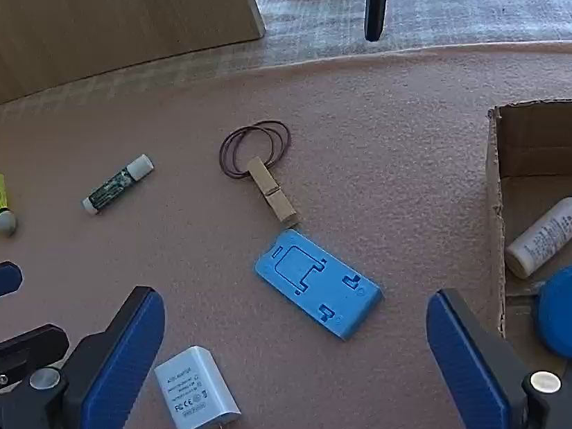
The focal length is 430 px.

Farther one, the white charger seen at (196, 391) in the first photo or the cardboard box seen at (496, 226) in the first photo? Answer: I think the white charger.
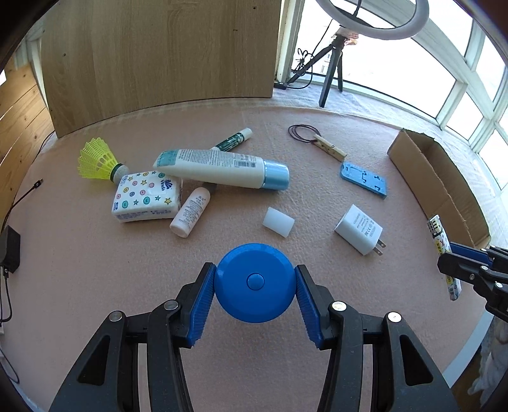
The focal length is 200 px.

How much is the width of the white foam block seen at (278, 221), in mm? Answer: roughly 20 millimeters
